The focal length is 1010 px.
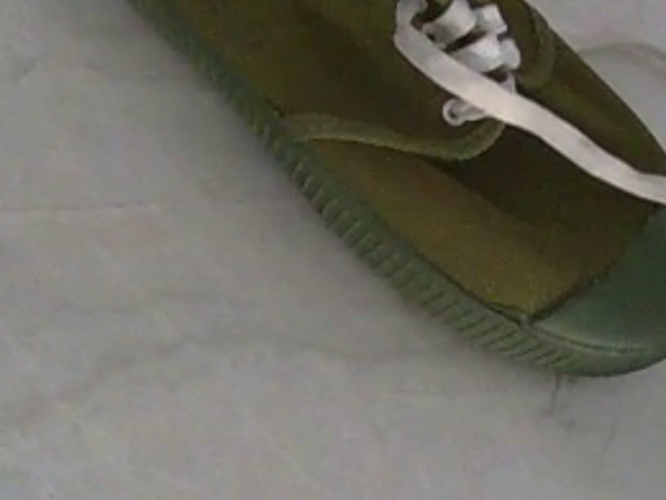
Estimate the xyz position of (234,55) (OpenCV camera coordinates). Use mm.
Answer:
(-28, -56, 294)

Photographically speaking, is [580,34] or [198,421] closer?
[198,421]

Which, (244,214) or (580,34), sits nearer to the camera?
(244,214)

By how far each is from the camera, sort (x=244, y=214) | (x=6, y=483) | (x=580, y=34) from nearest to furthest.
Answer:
(x=6, y=483), (x=244, y=214), (x=580, y=34)

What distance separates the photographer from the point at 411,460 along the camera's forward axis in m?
0.306

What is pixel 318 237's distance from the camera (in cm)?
32.3

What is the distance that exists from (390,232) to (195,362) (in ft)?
0.225

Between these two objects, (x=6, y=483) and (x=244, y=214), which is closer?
(x=6, y=483)

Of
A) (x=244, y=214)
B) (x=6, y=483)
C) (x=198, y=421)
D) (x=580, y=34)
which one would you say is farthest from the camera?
(x=580, y=34)

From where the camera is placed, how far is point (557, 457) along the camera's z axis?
0.322m

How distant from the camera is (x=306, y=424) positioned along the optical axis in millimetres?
300

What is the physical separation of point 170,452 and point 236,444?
0.019 metres

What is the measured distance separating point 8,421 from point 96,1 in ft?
0.453

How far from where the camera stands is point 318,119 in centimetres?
29.0

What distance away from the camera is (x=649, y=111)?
38.8 centimetres

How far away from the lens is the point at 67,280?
0.292 metres

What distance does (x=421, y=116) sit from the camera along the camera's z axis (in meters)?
0.299

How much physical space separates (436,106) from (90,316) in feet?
0.388

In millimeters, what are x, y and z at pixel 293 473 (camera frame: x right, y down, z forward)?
(-11, 65, 293)

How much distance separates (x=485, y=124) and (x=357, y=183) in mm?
43

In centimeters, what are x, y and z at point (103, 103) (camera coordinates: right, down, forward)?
(-7.1, -4.5, 31.6)

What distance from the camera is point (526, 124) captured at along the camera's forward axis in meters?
0.296

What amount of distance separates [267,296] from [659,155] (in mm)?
137
